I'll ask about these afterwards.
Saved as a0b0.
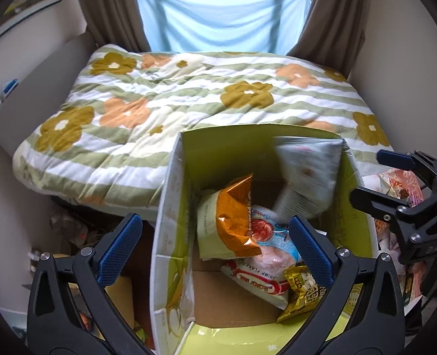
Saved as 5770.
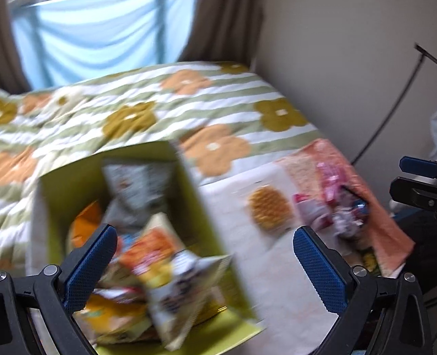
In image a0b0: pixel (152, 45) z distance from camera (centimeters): 107.6
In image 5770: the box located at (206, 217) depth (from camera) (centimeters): 25.8
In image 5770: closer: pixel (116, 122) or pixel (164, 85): pixel (116, 122)
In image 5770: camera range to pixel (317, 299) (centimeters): 30.3
